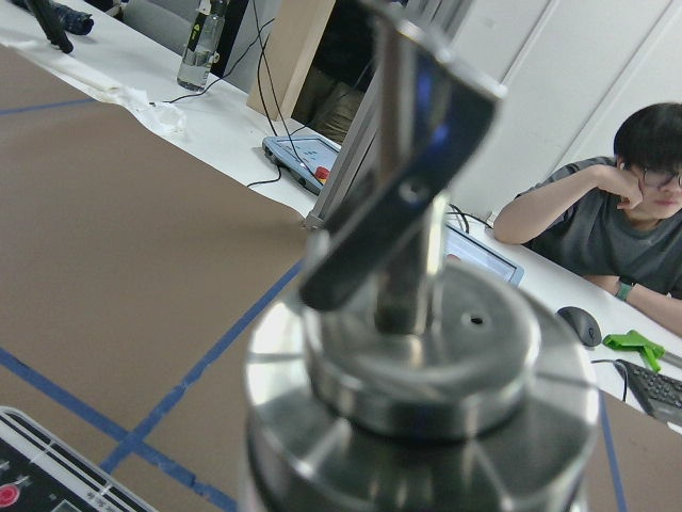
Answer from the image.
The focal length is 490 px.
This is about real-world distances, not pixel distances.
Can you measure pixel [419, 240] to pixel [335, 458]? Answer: 5.0 cm.
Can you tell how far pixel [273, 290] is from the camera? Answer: 52.2 cm.
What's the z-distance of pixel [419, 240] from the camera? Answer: 10.9 cm.
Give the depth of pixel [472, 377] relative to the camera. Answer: 10.7 cm.
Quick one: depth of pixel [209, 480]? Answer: 32.6 cm.
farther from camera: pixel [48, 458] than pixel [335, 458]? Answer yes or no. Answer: Yes.
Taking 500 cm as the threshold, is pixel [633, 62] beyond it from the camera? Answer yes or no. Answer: No.
